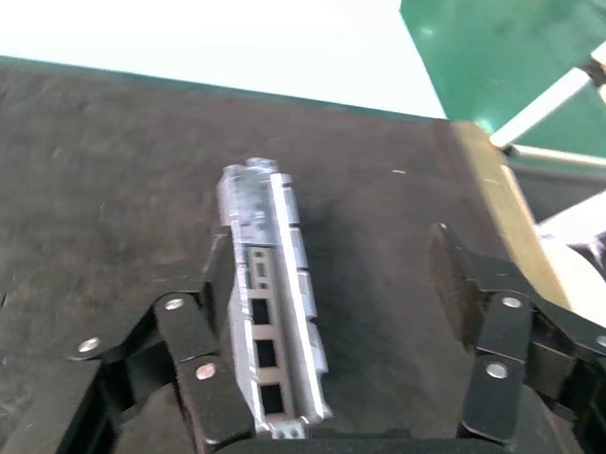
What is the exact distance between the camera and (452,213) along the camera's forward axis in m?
0.337

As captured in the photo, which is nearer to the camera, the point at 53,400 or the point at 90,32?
the point at 53,400

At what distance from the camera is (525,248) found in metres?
0.349

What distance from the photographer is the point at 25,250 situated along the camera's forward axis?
196 mm

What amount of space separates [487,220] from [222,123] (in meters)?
0.217

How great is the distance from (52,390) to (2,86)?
194 millimetres

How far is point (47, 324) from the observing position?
0.188m

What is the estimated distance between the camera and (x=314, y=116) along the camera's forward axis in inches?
12.25

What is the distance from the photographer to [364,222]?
295mm

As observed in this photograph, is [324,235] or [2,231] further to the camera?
[324,235]

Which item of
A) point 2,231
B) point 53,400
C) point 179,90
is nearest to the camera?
point 53,400

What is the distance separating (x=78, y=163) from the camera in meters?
0.222

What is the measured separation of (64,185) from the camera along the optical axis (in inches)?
8.45

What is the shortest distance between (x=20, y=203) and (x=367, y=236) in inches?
7.59

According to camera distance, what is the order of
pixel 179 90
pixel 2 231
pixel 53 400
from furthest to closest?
1. pixel 179 90
2. pixel 2 231
3. pixel 53 400

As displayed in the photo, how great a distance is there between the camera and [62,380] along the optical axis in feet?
0.295

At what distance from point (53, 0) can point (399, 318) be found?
29.6 centimetres

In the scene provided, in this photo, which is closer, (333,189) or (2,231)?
(2,231)

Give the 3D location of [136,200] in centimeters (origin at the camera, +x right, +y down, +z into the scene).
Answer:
(-8.5, -1.4, 22.9)

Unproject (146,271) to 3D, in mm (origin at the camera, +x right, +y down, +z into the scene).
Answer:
(-75, 21, 216)

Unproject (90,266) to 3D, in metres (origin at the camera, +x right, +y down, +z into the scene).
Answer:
(-0.098, 0.018, 0.205)

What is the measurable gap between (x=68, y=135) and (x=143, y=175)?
41 millimetres

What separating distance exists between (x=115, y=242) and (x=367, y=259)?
0.149 m
